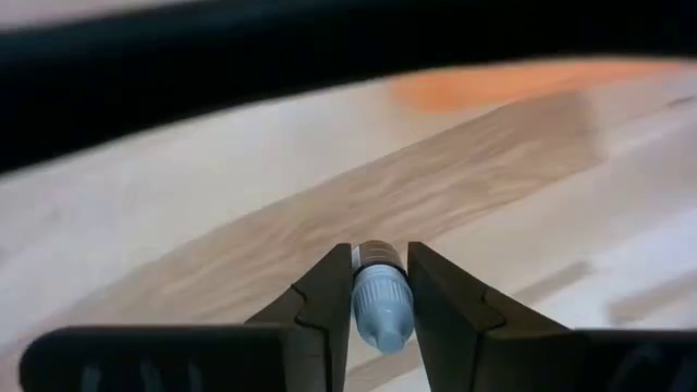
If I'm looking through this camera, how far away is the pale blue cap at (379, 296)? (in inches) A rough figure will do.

4 inches

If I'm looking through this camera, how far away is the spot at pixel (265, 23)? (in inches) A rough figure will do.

6 inches

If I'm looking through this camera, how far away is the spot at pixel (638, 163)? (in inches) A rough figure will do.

8 inches

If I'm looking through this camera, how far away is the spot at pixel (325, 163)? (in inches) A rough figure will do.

7 inches

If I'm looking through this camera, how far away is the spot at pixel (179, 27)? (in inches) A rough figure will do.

6 inches

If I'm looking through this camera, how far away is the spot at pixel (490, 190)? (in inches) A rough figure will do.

7 inches

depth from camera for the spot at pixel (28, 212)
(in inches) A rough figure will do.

7 inches

